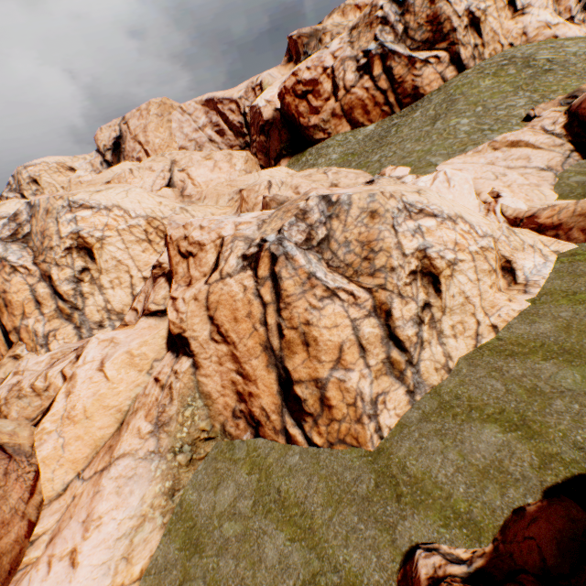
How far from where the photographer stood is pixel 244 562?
8.63 meters

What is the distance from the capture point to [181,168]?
1651 inches

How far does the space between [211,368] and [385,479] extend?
7817 millimetres

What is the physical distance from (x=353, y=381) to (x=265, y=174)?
30075 mm

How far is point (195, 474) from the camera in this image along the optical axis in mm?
12164

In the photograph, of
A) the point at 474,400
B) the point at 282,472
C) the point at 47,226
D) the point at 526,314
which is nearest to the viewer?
the point at 474,400

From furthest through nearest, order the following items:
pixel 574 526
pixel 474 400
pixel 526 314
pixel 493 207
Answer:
pixel 493 207, pixel 526 314, pixel 474 400, pixel 574 526

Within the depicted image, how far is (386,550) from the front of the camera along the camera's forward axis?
732cm

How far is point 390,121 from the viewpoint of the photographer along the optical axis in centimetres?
4116

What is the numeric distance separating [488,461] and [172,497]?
36.4ft

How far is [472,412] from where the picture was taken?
9172 millimetres

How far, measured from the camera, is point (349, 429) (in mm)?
10172

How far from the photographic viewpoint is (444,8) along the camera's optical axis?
37875 millimetres

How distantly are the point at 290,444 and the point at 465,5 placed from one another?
2179 inches

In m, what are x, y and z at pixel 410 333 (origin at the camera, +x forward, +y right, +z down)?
(10.14, 4.07, 1.41)

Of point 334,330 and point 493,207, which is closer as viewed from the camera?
point 334,330

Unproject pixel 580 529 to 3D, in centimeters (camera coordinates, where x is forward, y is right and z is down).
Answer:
(606, 596, 490)

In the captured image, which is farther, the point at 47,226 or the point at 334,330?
the point at 47,226

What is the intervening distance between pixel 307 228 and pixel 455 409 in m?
8.37

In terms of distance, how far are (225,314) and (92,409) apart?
7996mm

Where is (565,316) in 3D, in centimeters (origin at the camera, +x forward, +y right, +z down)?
(1047, 973, 83)

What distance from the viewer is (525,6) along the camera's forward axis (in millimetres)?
42062

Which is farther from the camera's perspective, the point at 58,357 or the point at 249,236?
the point at 58,357
